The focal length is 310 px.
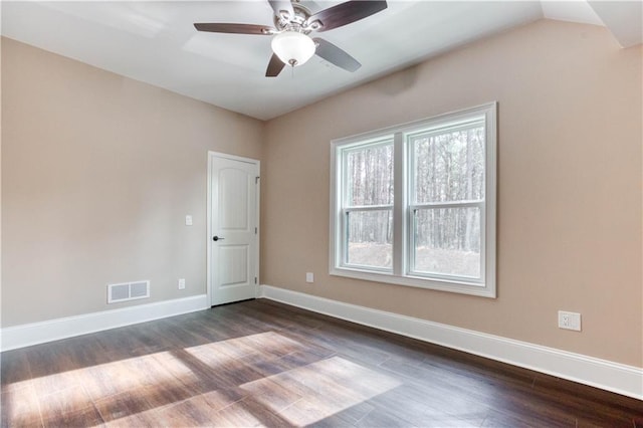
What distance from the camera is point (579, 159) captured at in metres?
2.26

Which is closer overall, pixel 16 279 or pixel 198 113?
pixel 16 279

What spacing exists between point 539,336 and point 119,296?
13.4ft

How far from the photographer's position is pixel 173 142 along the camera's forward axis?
12.8ft

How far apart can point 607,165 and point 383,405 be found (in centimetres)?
225

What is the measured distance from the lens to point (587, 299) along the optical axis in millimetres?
2205

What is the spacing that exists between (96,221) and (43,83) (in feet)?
4.62

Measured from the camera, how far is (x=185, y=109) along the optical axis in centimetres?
401

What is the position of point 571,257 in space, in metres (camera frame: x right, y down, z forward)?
(1.86, 0.32, 2.28)

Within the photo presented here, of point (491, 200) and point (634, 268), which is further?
point (491, 200)

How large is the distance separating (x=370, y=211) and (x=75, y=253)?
3.16 m

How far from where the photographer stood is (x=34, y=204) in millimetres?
2898

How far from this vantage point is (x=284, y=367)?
245cm

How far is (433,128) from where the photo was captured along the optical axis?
3059 millimetres

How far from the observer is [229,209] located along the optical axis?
4.44 metres

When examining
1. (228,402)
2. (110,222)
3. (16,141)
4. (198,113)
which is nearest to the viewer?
(228,402)

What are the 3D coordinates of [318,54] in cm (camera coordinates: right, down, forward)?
(-2, -123, 237)

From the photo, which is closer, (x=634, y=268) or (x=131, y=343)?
(x=634, y=268)

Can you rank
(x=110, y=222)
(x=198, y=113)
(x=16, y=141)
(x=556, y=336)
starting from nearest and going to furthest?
1. (x=556, y=336)
2. (x=16, y=141)
3. (x=110, y=222)
4. (x=198, y=113)

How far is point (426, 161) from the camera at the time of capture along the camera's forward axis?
3156 mm

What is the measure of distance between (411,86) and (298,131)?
1.76 m

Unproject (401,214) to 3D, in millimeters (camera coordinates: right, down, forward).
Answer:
(843, 5, 3232)

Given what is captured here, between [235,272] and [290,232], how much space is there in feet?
3.30
